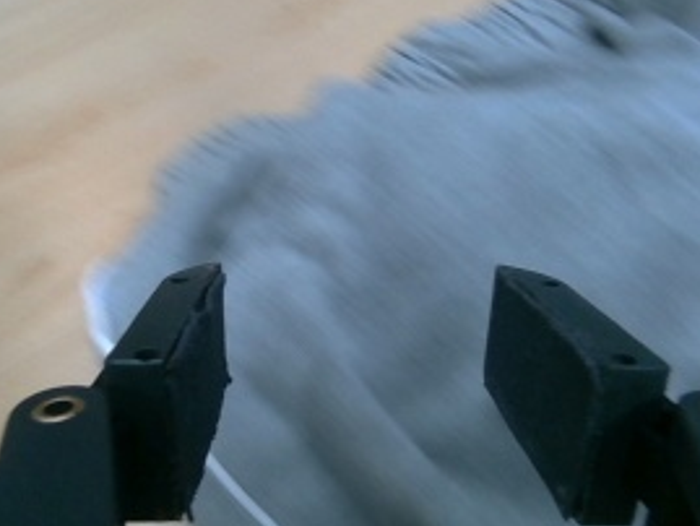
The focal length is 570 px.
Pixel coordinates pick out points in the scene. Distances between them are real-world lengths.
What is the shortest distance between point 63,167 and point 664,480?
0.729 feet

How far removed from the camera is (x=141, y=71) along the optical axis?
0.806ft

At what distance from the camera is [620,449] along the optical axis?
71 mm

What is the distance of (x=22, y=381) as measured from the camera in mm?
170

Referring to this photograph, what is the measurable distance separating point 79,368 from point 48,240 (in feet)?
0.182

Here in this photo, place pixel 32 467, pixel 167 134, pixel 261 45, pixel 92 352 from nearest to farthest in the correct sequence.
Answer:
pixel 32 467, pixel 92 352, pixel 167 134, pixel 261 45

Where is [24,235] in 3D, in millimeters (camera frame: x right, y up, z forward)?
(-121, 10, 200)

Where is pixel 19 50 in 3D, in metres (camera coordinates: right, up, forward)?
(-0.157, 0.101, 0.257)

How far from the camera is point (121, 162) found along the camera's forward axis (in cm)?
21.8

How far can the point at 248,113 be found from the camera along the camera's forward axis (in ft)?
0.754

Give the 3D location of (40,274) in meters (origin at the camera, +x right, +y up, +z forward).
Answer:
(-0.110, -0.004, 0.192)

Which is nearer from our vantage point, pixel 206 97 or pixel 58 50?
pixel 206 97

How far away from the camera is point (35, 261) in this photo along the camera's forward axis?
0.194 meters

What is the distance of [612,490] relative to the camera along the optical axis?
0.072m

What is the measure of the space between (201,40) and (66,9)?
0.264 feet

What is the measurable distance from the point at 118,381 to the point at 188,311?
17 millimetres

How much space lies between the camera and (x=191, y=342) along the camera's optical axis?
77mm

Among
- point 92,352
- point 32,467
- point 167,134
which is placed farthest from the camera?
point 167,134

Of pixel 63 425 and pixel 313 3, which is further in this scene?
pixel 313 3

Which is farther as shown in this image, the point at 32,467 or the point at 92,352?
the point at 92,352

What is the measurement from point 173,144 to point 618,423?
0.641ft

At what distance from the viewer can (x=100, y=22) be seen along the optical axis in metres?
0.266

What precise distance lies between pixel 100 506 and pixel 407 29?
0.243 metres
